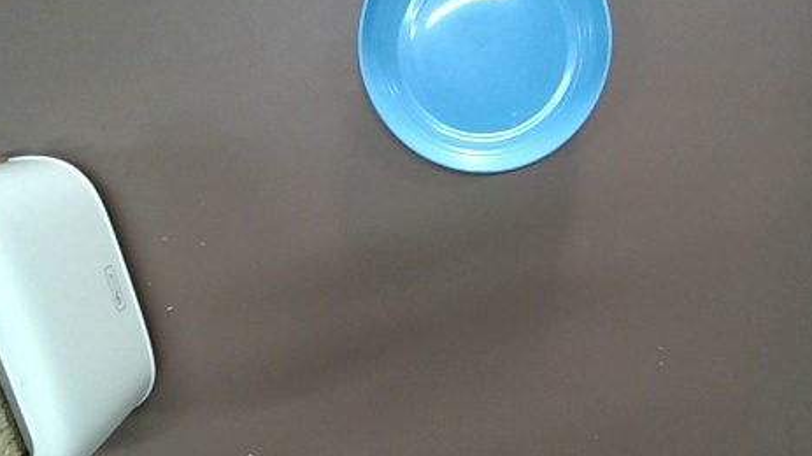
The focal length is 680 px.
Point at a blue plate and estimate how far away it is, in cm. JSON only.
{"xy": [484, 44], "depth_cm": 54.9}
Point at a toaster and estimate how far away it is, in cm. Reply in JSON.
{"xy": [7, 234], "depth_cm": 43.7}
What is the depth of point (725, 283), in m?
0.611
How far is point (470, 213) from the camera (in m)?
0.586
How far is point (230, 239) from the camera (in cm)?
58.3
